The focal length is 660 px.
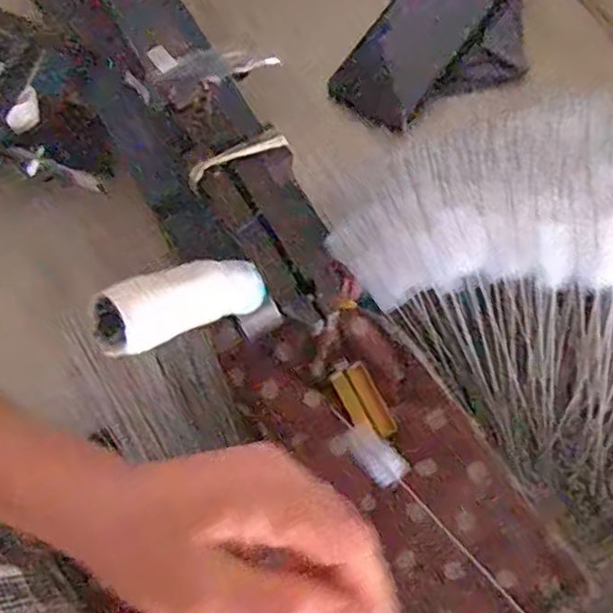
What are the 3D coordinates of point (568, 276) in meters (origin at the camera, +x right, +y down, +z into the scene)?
(0.143, -0.016, 0.358)

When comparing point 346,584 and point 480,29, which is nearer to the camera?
point 346,584

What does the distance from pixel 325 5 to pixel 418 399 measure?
583 millimetres

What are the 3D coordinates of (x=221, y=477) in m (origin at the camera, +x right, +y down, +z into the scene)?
(-0.031, 0.062, 0.235)

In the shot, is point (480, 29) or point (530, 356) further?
point (480, 29)

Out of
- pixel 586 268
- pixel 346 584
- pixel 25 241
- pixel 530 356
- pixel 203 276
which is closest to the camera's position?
pixel 346 584

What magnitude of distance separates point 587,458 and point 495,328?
0.355ft

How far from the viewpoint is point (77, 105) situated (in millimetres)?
463

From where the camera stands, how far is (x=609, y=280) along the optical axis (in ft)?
1.144

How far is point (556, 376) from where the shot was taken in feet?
1.331

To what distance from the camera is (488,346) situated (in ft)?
1.349

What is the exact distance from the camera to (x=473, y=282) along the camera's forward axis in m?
0.392

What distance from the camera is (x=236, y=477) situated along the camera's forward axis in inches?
9.16

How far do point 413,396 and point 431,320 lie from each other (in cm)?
5.0

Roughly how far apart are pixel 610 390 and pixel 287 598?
26.1 cm

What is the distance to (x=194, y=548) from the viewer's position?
0.754ft

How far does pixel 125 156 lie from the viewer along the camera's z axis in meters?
0.512

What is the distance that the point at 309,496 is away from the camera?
0.230 metres

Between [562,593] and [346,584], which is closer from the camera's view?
[346,584]

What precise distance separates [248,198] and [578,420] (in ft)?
0.816

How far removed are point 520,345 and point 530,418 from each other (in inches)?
2.20

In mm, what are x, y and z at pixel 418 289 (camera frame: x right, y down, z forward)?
(70, -10, 411)

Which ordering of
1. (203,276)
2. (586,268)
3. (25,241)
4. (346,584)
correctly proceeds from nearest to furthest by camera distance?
(346,584) < (203,276) < (586,268) < (25,241)
